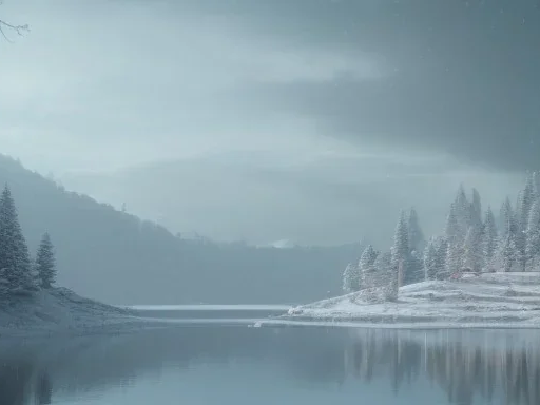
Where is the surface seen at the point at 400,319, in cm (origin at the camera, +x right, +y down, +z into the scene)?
(1317, 1179, 6831)

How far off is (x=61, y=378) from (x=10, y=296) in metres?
43.2

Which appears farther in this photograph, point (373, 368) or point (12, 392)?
point (373, 368)

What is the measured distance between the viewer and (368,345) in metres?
42.6

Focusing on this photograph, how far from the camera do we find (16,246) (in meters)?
69.7

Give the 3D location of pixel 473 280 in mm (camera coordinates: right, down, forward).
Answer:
(24081, 9194, 80301)

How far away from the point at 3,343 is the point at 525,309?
45.5m

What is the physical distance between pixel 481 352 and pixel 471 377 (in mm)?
10048

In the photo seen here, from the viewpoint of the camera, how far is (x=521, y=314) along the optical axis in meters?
60.4

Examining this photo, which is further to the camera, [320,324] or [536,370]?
[320,324]

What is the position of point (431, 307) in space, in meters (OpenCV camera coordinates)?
(16.87, 10.94, 70.45)

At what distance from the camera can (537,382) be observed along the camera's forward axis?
22.8 m

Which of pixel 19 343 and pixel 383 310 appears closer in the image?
pixel 19 343

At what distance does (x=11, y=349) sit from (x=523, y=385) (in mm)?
32229

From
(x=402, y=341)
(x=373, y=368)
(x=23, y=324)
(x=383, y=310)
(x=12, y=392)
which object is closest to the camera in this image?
(x=12, y=392)

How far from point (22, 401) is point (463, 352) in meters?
22.5

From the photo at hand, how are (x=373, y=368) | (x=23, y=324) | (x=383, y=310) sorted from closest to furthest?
1. (x=373, y=368)
2. (x=23, y=324)
3. (x=383, y=310)

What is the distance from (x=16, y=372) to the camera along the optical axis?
28596 mm

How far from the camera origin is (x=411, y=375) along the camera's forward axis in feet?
86.6

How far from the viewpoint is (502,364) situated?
28.6 metres

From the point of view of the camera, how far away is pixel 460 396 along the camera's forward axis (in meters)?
20.7

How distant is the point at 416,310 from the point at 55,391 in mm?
52578

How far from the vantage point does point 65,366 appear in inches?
1230
